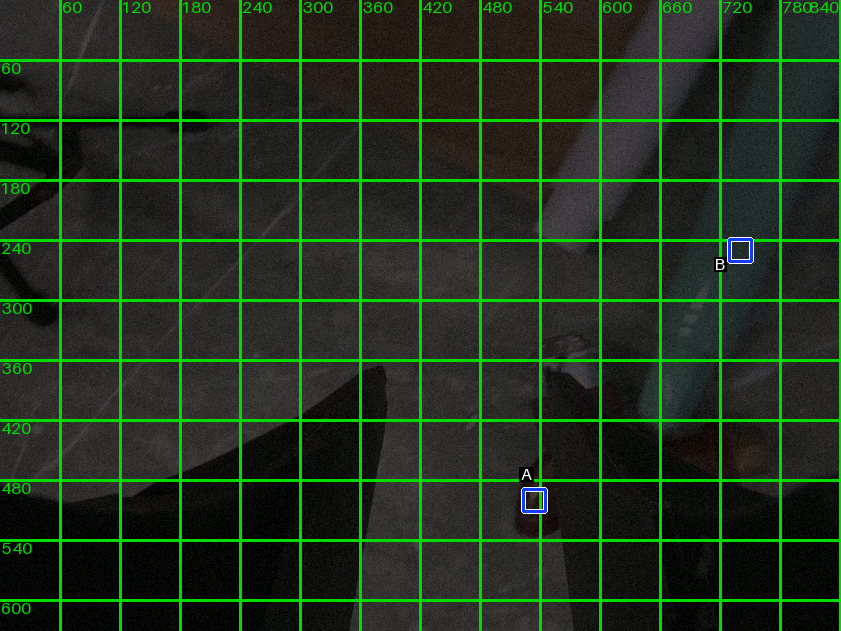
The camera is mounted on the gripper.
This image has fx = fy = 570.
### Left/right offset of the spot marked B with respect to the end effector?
Right: 10.4 cm.

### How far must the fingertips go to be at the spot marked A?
Approx. 11.7 cm.

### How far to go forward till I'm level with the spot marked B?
Approx. 7.8 cm.

